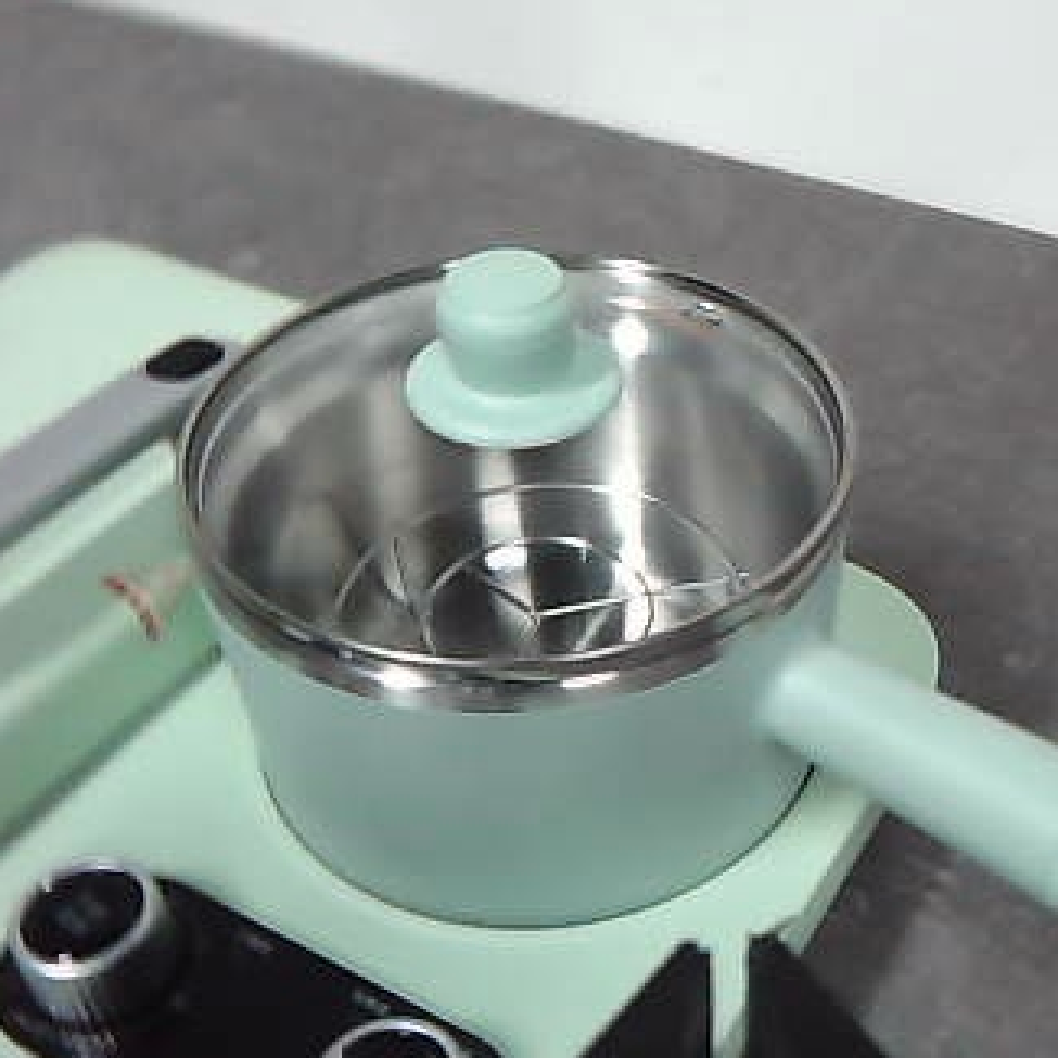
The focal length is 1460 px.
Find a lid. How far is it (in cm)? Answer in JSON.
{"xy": [506, 480], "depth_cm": 36.8}
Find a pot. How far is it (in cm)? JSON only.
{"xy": [613, 558], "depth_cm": 38.6}
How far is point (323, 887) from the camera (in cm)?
35.8
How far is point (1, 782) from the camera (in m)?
0.360
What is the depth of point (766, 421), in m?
0.365
